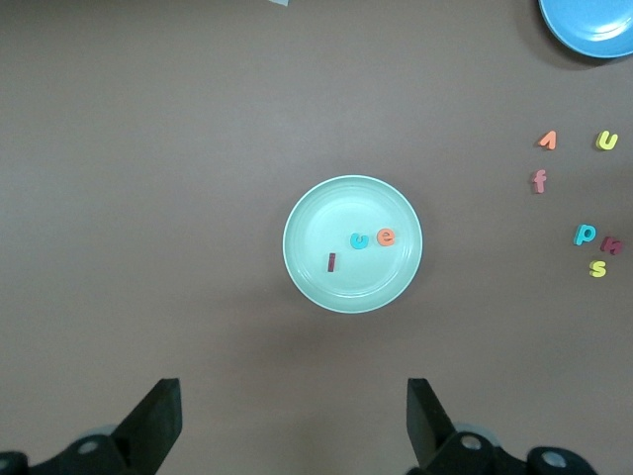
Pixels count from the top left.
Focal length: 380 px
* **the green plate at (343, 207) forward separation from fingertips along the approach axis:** 15.7 inches
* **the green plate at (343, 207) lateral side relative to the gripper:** right
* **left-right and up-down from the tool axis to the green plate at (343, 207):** 1.7 inches to the right and 3.0 inches up
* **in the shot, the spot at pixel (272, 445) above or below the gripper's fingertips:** below
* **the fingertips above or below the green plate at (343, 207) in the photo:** below
